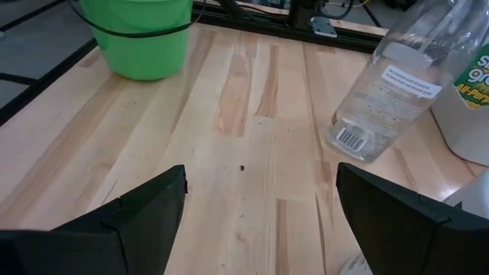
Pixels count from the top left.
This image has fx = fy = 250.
Can you tell me the distance from the gripper's fingers to the green bucket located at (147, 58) in cm?
Answer:
29.2
What's the horizontal offset of the bottle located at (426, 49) from the tool tip in this view in cm? Positive means left.
Answer:
-15.4
In the gripper's frame of reference, is the bottle up or down from the jaws' axis, and how much in cm? Use signs: + is up.
Answer:
+5.1
